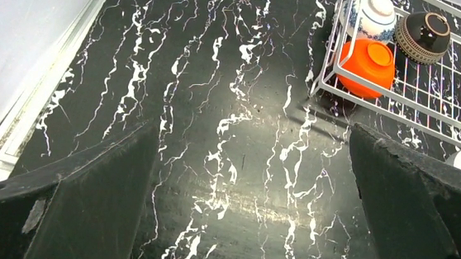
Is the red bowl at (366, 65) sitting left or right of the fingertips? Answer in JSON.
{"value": "right"}
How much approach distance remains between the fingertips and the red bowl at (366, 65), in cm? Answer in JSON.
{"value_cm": 28.1}
